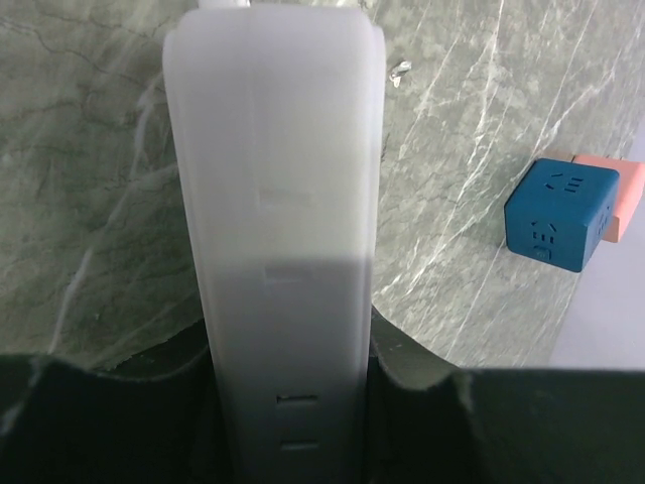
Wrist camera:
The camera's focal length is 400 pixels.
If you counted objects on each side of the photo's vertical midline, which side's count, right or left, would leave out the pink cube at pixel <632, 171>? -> left
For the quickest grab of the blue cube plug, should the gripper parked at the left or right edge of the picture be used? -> right
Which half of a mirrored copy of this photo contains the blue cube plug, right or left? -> left
